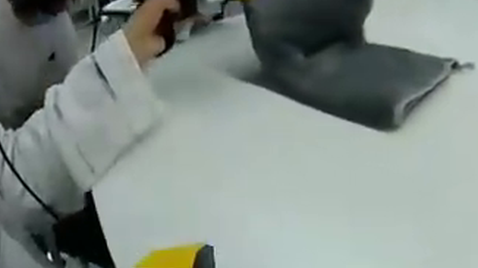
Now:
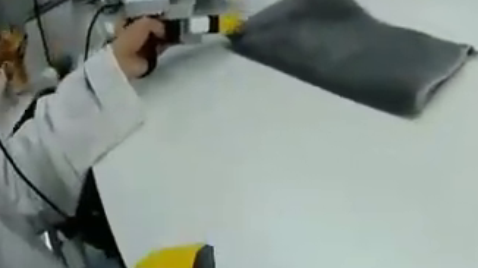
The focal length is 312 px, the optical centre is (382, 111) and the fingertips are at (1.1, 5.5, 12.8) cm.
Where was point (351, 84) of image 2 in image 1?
[335, 101]
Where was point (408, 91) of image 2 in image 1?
[388, 105]
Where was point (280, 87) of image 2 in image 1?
[272, 105]
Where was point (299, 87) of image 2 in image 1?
[289, 105]
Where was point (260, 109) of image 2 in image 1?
[251, 125]
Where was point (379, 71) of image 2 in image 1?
[363, 87]
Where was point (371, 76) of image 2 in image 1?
[356, 93]
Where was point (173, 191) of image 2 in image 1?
[171, 202]
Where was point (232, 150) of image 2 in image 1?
[224, 164]
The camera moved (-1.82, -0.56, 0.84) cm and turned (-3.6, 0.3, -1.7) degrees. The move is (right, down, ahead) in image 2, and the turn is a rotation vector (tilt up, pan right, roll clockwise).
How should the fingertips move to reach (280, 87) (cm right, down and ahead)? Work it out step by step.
Same point in image 1: (272, 105)
Lens distortion: too large to triangulate
Depth by eye ≈ 34.7 cm
Right of the camera ≈ -11.8 cm
Down from the camera ≈ -2.8 cm
Offset = (right, down, depth) - fingertips = (-11.8, -2.8, 34.7) - (1.1, 5.5, 12.8) = (-12.9, -8.3, 21.9) cm
Is that point where the fingertips would close? no
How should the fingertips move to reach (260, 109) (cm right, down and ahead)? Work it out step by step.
Same point in image 1: (251, 125)
Lens distortion: too large to triangulate
Depth by eye ≈ 30.9 cm
Right of the camera ≈ -12.8 cm
Down from the camera ≈ -0.2 cm
Offset = (right, down, depth) - fingertips = (-12.8, -0.2, 30.9) - (1.1, 5.5, 12.8) = (-13.9, -5.7, 18.1) cm
Is that point where the fingertips would close? no
